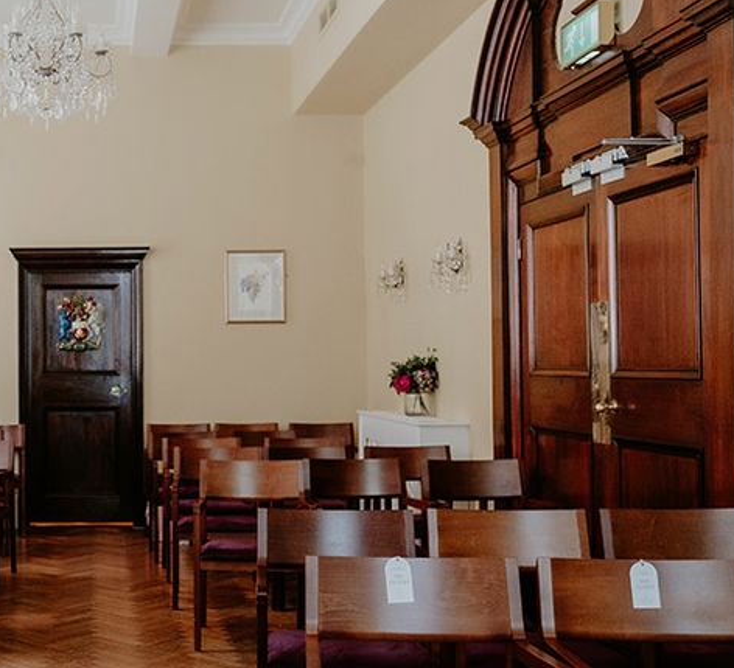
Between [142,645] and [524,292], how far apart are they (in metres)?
2.70

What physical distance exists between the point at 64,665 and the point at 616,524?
9.01 feet

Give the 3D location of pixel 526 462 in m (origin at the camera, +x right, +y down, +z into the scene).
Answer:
(0.85, 0.69, 6.04)

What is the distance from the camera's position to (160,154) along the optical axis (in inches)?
390

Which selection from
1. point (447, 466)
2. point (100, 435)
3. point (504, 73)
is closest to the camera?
point (447, 466)

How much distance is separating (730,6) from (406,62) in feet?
14.8

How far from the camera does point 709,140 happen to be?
4237mm

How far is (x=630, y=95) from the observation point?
4892mm

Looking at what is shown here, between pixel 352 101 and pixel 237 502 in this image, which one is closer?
pixel 237 502

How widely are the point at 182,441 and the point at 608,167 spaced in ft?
10.6

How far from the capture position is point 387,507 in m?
5.87

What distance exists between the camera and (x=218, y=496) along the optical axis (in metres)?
5.30

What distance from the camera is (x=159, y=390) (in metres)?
9.88

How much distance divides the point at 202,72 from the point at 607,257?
19.2 ft

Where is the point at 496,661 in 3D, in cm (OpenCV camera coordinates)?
(40, 102, 349)

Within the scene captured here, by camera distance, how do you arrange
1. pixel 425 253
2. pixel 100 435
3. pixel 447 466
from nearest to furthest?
pixel 447 466 → pixel 425 253 → pixel 100 435

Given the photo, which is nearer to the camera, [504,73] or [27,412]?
[504,73]

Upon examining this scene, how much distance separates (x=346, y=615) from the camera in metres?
2.74

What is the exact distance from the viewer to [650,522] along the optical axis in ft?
11.3

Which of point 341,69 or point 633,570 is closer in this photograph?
point 633,570

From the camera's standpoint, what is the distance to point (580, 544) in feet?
11.3

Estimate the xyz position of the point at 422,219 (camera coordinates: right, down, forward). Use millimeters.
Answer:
(402, -839, 8301)

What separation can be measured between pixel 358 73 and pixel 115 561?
4.06 m
